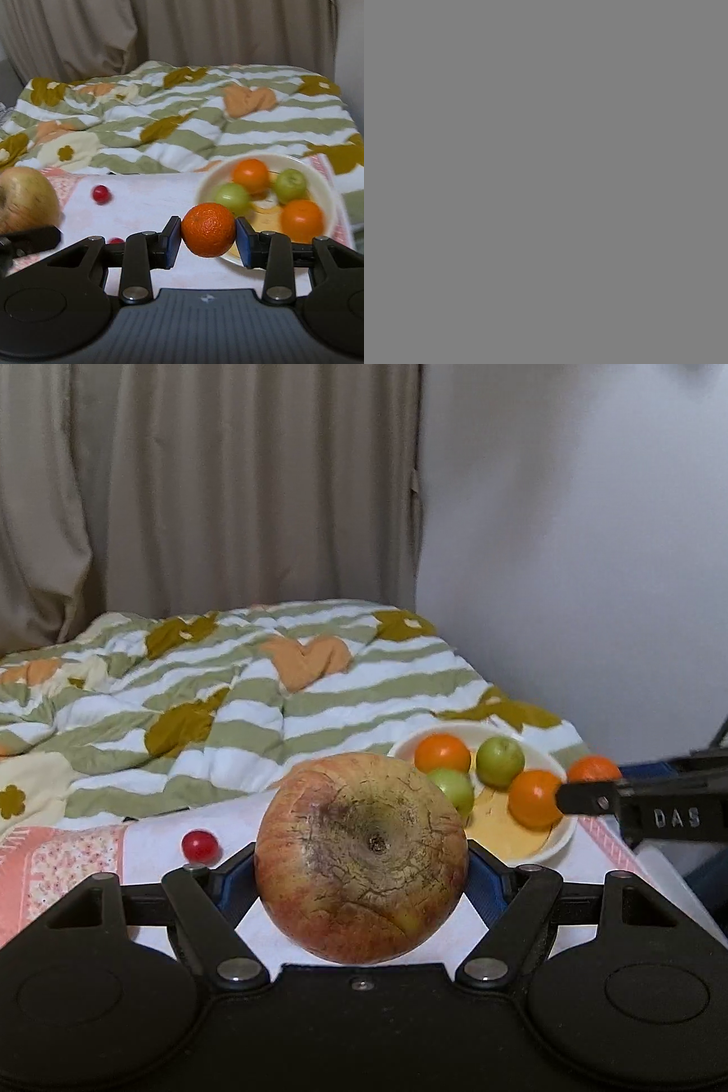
The cream bowl @ (330, 192) nearer to the lens than the apple @ (20, 203)? Yes or no?

No.

Find the distance between the white cloth @ (144, 205) and the camera. Report lengths in centimetres.

39.3

Who's closer to the camera, the mandarin @ (209, 229) or the surface at (326, 35)?

mandarin @ (209, 229)

Say the depth of the surface at (236, 357). Report lengths in centimetres.

3.5

